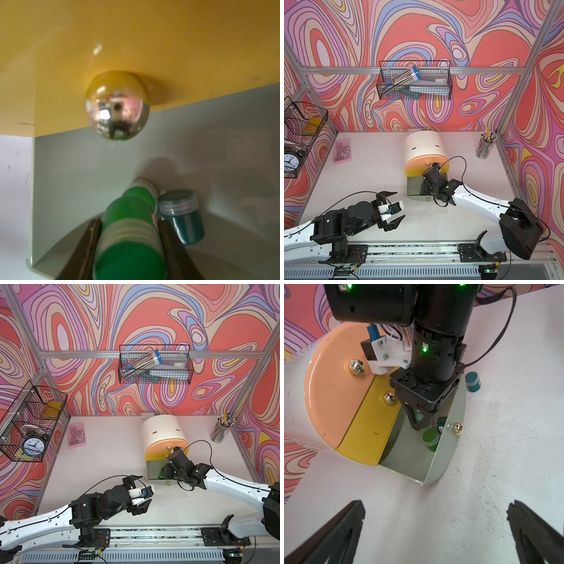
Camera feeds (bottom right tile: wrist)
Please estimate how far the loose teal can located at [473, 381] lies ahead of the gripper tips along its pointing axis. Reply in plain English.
The remaining forward travel before the fingers are even with the loose teal can located at [473, 381] is 29.7 cm.

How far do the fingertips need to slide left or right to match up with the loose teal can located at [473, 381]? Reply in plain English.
With respect to the gripper tips, the lateral displacement of the loose teal can located at [473, 381] is 8.7 cm right.

